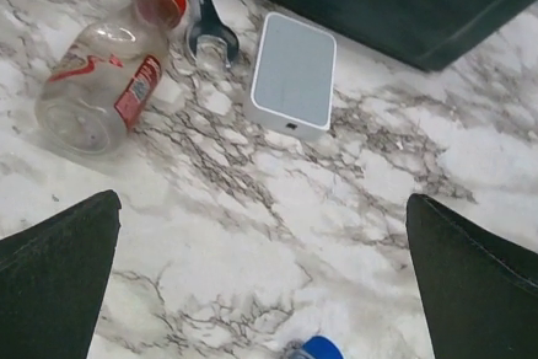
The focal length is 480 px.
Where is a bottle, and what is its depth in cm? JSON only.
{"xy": [96, 94], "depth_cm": 28.4}
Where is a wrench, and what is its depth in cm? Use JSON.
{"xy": [204, 30], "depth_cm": 40.4}
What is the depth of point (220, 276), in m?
0.33
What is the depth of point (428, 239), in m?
0.13
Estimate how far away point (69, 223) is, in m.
0.12
